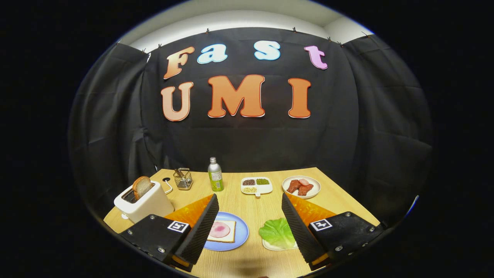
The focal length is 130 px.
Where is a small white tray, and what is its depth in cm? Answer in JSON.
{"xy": [264, 188], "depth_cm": 58.8}
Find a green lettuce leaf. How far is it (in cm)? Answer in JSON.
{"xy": [275, 232], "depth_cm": 31.0}
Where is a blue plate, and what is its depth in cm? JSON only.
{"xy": [241, 236], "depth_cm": 29.6}
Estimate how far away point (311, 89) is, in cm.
72.0
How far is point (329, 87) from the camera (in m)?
0.709
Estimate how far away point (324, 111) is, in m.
0.756
